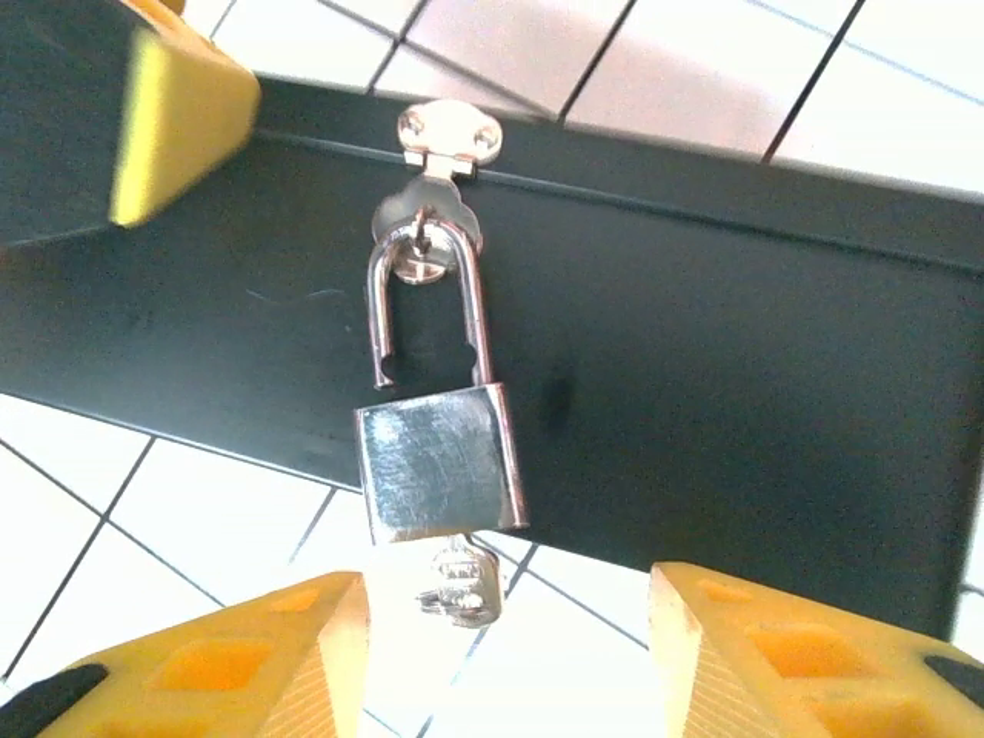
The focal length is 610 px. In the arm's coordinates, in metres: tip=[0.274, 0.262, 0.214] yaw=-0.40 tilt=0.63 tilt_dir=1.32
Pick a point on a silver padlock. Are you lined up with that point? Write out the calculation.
Silver padlock: at (438, 463)
Where the gripper would land, going straight down: (514, 581)
Offset right in the picture: about -0.011 m
Offset up in the picture: about 0.021 m
Picture right, in the arm's axes = (cos(yaw), sin(yaw)) = (cos(-0.40), sin(-0.40)) = (0.921, -0.389)
Picture up, in the arm's axes = (-sin(yaw), cos(yaw)) = (0.389, 0.921)
Move = offset right * picture right + offset up * picture up = -0.011 * (0.921, -0.389) + 0.021 * (0.389, 0.921) = (-0.002, 0.024) m
Goal = tip + move = (0.274, 0.262) + (-0.002, 0.024) = (0.272, 0.286) m
Length of the move = sqrt((-0.002)^2 + 0.024^2) = 0.024 m
Lined up (within 0.02 m)? 0.024 >= 0.02, so no
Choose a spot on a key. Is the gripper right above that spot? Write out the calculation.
Key: at (458, 585)
Where the gripper would land, going straight down: (514, 581)
Offset right in the picture: about -0.010 m
Offset up in the picture: about 0.000 m
Picture right, in the arm's axes = (cos(yaw), sin(yaw)) = (cos(-0.40), sin(-0.40)) = (0.921, -0.389)
Picture up, in the arm's axes = (-sin(yaw), cos(yaw)) = (0.389, 0.921)
Move = offset right * picture right + offset up * picture up = -0.010 * (0.921, -0.389) + 0.000 * (0.389, 0.921) = (-0.009, 0.004) m
Goal = tip + move = (0.274, 0.262) + (-0.009, 0.004) = (0.265, 0.266) m
Length of the move = sqrt((-0.009)^2 + 0.004^2) = 0.010 m
Lined up (within 0.02 m)? 0.010 < 0.02, so yes
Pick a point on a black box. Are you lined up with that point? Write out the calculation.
Black box: at (692, 340)
Where the gripper would land, going straight down: (514, 581)
Offset right in the picture: about 0.036 m
Offset up in the picture: about 0.044 m
Picture right, in the arm's axes = (cos(yaw), sin(yaw)) = (cos(-0.40), sin(-0.40)) = (0.921, -0.389)
Picture up, in the arm's axes = (-sin(yaw), cos(yaw)) = (0.389, 0.921)
Move = offset right * picture right + offset up * picture up = 0.036 * (0.921, -0.389) + 0.044 * (0.389, 0.921) = (0.050, 0.027) m
Goal = tip + move = (0.274, 0.262) + (0.050, 0.027) = (0.324, 0.289) m
Length of the move = sqrt(0.050^2 + 0.027^2) = 0.057 m
Lined up (within 0.02 m)? 0.057 >= 0.02, so no
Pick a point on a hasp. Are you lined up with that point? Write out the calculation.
Hasp: at (449, 139)
Where the gripper would land, going straight down: (514, 581)
Offset right in the picture: about -0.011 m
Offset up in the picture: about 0.088 m
Picture right, in the arm's axes = (cos(yaw), sin(yaw)) = (cos(-0.40), sin(-0.40)) = (0.921, -0.389)
Picture up, in the arm's axes = (-sin(yaw), cos(yaw)) = (0.389, 0.921)
Move = offset right * picture right + offset up * picture up = -0.011 * (0.921, -0.389) + 0.088 * (0.389, 0.921) = (0.024, 0.085) m
Goal = tip + move = (0.274, 0.262) + (0.024, 0.085) = (0.298, 0.347) m
Length of the move = sqrt(0.024^2 + 0.085^2) = 0.088 m
Lined up (within 0.02 m)? 0.088 >= 0.02, so no
